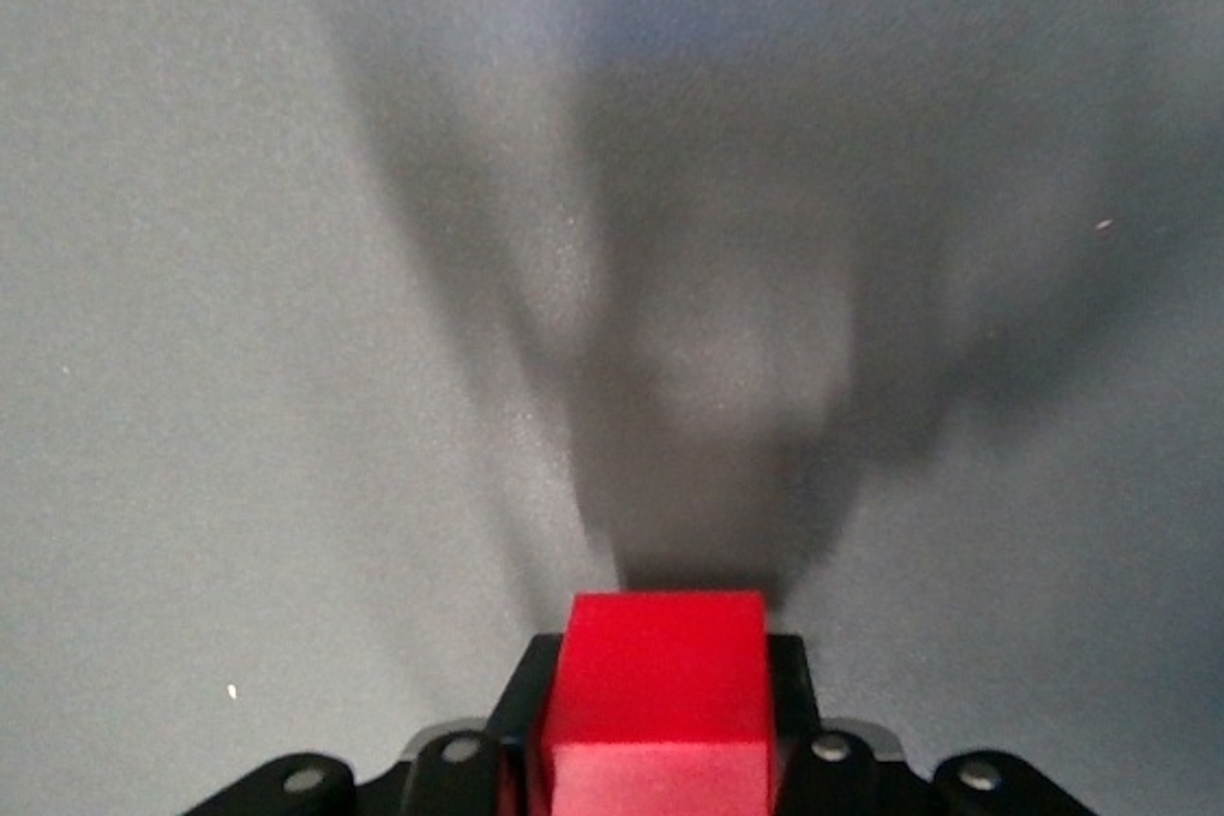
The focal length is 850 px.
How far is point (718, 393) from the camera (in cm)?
15.0
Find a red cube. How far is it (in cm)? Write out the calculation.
Pixel: (657, 732)
Edges: (544, 738), (773, 738)
Size in pixels = 773 - 544 = 229 px
Real size ≈ 3.4 cm
Distance from the camera = focal length × real size / size in pixels = 850 × 3.4 / 229 = 12.6 cm
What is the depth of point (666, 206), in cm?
13.3
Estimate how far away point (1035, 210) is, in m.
0.133
